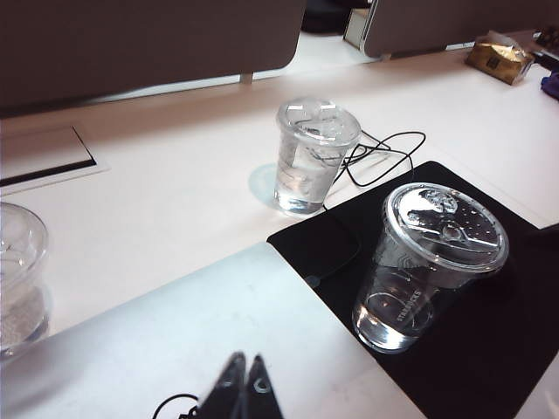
would the cup at (441, 242) be more than 6 centimetres across
Answer yes or no. yes
How much does the cup at (441, 242) measure along its longest side? Measure in centimeters. approximately 14.9 centimetres
